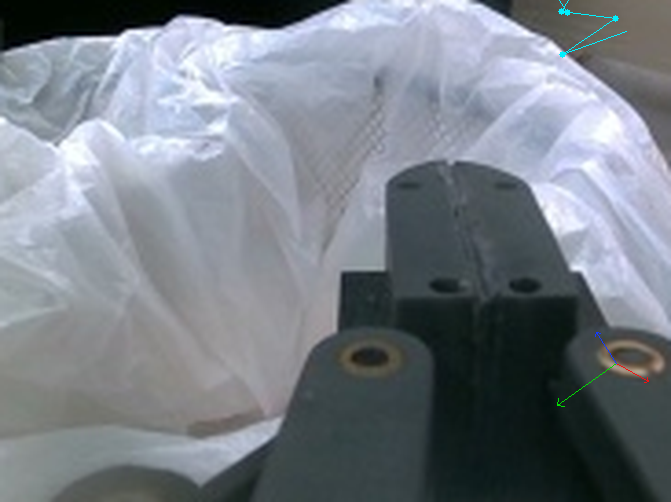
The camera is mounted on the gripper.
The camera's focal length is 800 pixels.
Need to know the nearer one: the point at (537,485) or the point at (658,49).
point at (537,485)
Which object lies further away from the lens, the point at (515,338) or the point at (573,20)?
point at (573,20)
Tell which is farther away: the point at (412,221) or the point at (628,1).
point at (628,1)
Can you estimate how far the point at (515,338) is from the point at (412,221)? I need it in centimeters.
2.3
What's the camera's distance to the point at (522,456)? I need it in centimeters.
8.4
